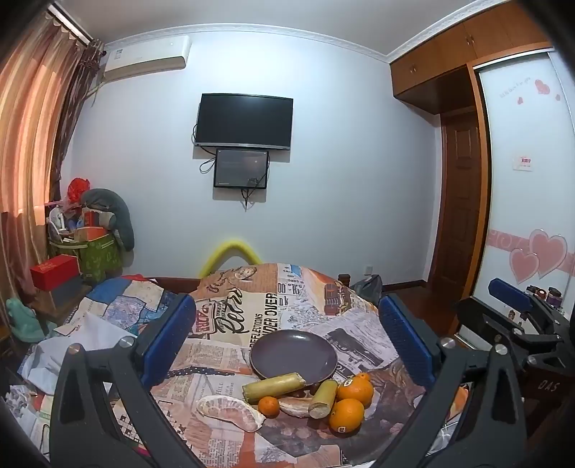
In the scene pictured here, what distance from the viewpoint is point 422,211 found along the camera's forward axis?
2102 millimetres

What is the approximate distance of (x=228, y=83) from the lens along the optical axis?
1.47 m

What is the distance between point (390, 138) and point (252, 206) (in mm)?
1465

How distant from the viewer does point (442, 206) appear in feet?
6.52

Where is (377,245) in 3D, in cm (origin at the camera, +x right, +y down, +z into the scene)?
(87.7, 12.7, 204.0)

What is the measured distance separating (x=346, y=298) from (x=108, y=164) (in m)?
2.02

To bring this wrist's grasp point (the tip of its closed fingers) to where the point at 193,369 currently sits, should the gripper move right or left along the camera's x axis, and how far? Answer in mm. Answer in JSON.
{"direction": "left", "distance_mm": 192}

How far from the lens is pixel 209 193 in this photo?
1.61 meters

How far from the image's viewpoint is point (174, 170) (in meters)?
1.51

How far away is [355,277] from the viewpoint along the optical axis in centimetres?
205.3

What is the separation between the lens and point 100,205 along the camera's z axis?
4.065 feet

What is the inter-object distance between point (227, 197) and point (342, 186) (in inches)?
37.85

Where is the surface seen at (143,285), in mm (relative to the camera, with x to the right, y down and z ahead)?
(-765, 281, 960)

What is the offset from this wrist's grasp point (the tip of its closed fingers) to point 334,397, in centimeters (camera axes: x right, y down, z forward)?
(7.7, 24.0, 15.7)

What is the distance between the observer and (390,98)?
1.77m

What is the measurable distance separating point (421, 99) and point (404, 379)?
93.99 inches

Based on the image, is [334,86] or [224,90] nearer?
[224,90]

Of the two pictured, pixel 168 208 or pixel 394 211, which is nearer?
pixel 168 208

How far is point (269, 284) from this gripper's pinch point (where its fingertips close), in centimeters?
74.4

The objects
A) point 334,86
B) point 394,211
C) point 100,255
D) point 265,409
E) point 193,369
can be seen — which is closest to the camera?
point 265,409

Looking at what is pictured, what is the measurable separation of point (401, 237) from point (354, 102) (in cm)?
142.9

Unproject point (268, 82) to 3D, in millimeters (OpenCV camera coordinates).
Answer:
(-166, -1238, 1532)

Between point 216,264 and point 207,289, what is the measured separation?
883 millimetres

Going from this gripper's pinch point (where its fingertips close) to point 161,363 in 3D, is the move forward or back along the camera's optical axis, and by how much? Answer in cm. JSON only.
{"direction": "back", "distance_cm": 6.3}

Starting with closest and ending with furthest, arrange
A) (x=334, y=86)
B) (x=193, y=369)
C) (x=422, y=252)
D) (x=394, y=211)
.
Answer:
(x=193, y=369) < (x=334, y=86) < (x=394, y=211) < (x=422, y=252)

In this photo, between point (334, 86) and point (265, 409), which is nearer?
point (265, 409)

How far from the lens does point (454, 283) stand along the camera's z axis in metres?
1.76
